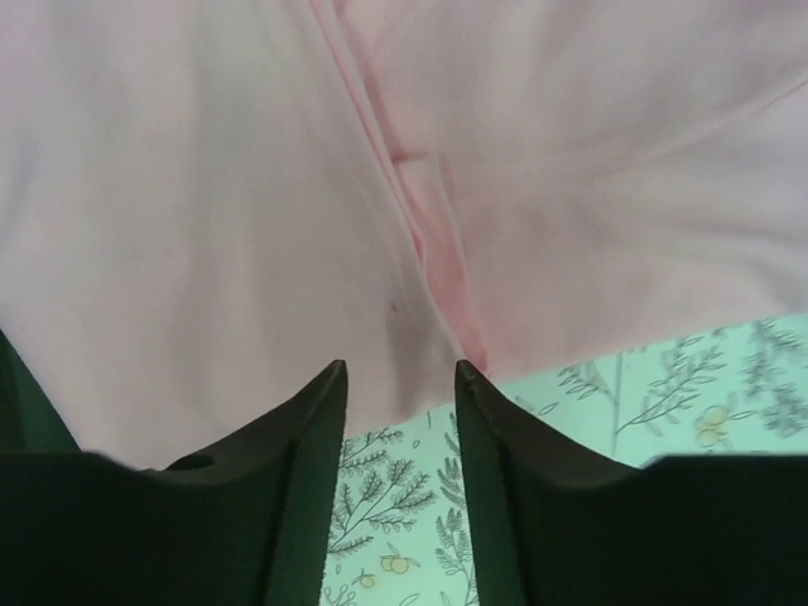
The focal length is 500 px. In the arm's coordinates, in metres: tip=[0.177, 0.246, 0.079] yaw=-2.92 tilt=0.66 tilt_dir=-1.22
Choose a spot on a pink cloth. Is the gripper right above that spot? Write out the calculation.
Pink cloth: at (256, 192)
Going straight down, the gripper lands at: (414, 329)
Offset right in the picture ≈ -0.061 m
Offset up in the picture ≈ 0.054 m
Picture right, in the arm's axes = (cos(yaw), sin(yaw)) = (cos(-2.92), sin(-2.92)) = (-0.976, -0.220)
Picture up, in the arm's axes = (-sin(yaw), cos(yaw)) = (0.220, -0.976)
Move = offset right * picture right + offset up * picture up = -0.061 * (-0.976, -0.220) + 0.054 * (0.220, -0.976) = (0.071, -0.039) m
Target = tip + move = (0.177, 0.246) + (0.071, -0.039) = (0.248, 0.207) m
Distance to move = sqrt(0.071^2 + (-0.039)^2) = 0.081 m
Lined up (within 0.02 m)? 0.081 >= 0.02, so no
